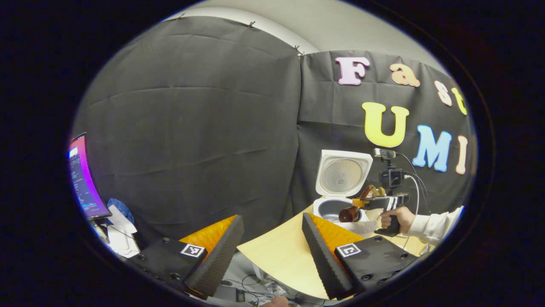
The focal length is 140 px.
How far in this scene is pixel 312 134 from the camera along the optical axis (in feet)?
3.641

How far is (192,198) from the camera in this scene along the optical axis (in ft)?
2.060

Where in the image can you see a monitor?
(83,179)

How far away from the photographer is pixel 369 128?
2.615 ft

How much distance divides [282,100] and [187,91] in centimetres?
72.1

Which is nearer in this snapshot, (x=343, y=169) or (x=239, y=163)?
(x=343, y=169)

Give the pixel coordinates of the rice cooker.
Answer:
(336,187)

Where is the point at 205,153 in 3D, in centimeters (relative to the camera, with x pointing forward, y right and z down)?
(66.3, -36.9, -1.7)

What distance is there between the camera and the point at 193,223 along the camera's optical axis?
24.56 inches

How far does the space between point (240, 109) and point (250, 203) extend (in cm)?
73.5

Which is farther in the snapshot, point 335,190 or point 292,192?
point 292,192

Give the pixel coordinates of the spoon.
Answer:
(348,213)

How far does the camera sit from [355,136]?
0.882 metres

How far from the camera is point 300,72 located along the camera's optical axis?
1116mm

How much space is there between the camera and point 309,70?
107.3 centimetres

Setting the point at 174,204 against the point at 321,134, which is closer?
the point at 174,204

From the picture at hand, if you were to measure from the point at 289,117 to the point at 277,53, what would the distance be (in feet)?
2.375

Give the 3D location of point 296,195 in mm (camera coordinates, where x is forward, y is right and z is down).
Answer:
(1237, 213, 426)

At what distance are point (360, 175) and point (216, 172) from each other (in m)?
0.772

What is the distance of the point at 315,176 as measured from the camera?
111.5cm
